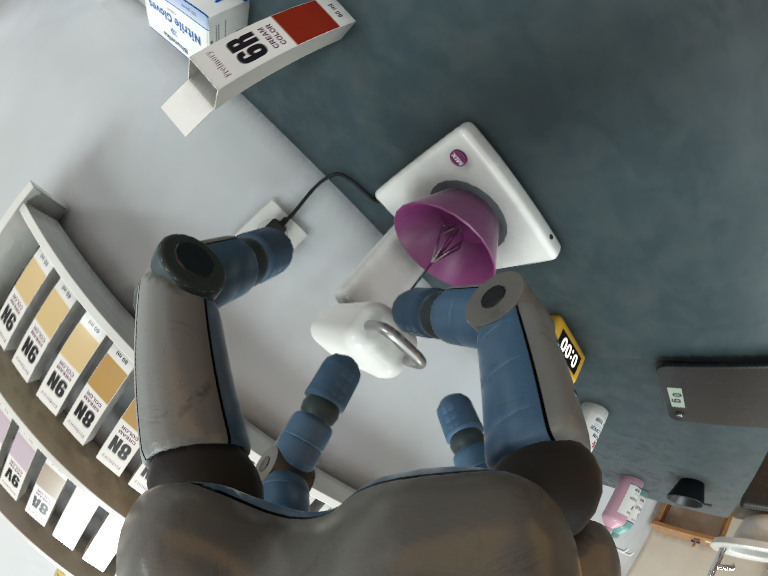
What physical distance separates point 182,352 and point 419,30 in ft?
0.972

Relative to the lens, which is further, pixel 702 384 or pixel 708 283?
pixel 702 384

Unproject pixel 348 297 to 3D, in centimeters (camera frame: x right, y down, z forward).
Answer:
(-4.1, 1.1, 36.5)

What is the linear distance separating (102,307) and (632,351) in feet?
2.293

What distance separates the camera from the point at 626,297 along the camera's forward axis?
0.290 metres

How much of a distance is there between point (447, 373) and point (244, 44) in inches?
23.63

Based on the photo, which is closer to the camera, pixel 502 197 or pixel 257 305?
pixel 502 197

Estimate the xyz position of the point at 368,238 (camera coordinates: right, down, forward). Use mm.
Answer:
(-27, -86, 548)

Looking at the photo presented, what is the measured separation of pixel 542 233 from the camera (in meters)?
0.292

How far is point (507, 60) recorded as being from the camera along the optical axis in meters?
0.194

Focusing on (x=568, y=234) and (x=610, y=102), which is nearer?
(x=610, y=102)

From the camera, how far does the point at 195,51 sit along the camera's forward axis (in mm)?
309

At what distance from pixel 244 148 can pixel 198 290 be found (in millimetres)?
496

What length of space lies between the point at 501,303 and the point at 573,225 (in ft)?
0.859

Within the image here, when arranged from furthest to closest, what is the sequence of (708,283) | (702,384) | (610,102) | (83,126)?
(83,126), (702,384), (708,283), (610,102)

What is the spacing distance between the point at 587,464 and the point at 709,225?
0.279 meters

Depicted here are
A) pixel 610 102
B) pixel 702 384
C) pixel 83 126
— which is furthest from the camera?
pixel 83 126

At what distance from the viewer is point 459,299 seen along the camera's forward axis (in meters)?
0.102

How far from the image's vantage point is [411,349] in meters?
0.223

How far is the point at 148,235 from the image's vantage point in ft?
1.281

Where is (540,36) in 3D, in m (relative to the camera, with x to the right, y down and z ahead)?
(0.114, -0.183, 0.160)

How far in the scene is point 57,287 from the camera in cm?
25.3

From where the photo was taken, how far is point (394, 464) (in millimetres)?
539
